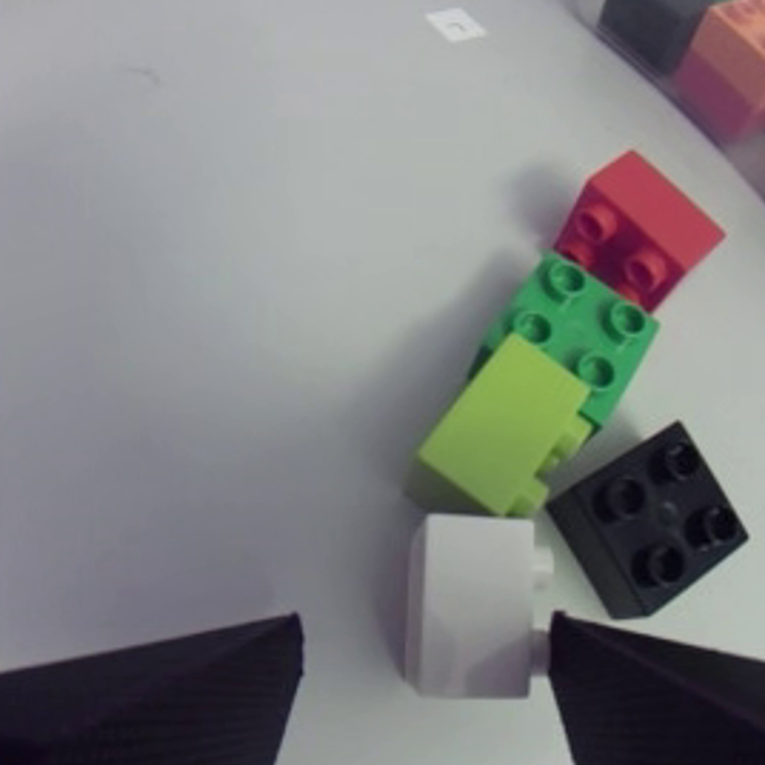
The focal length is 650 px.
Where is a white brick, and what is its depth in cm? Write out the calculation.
Position in the image: (475, 600)
Edges: (469, 697), (482, 517)
Size in the image = sqrt((482 - 469)**2 + (697 - 517)**2) = 180 px
True size ~ 3.2 cm
Distance from the camera = focal length * true size / size in the image = 650 * 3.2 / 180 = 11.6 cm
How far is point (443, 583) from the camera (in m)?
0.113
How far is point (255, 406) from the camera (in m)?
0.145
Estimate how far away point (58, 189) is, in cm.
15.5
